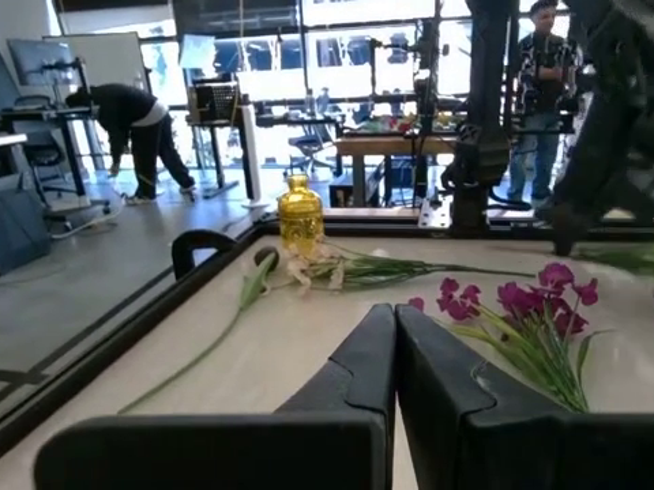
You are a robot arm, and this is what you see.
is the gripper right of the stem at (198, 360)
Answer yes or no.
Yes
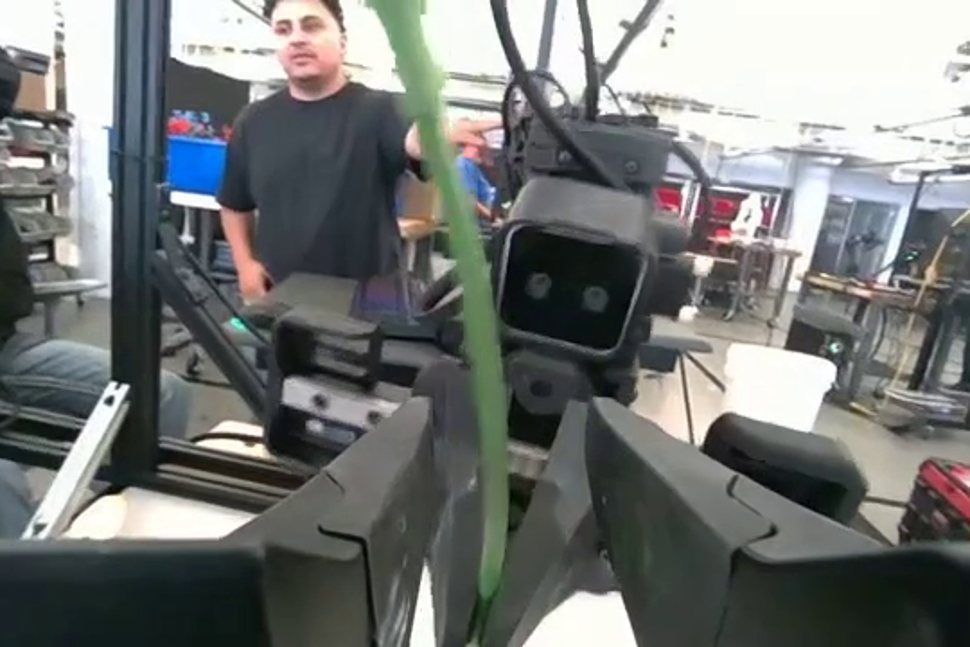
is the gripper right of the green stem at (415, 79)
Answer yes or no.
Yes
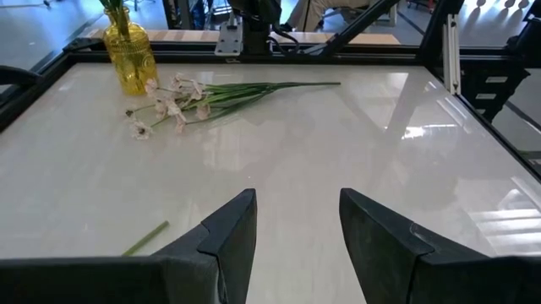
is the gripper right of the yellow vase at (127, 41)
Answer yes or no.
Yes
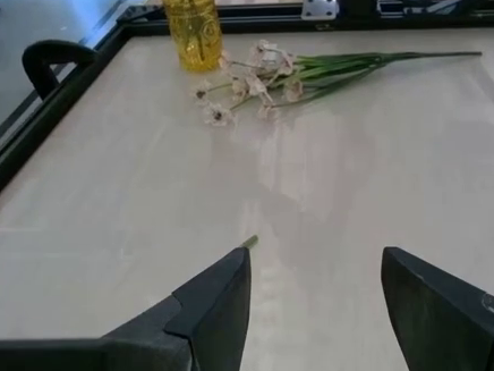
is the gripper right of the yellow vase at (192, 13)
Answer yes or no.
Yes
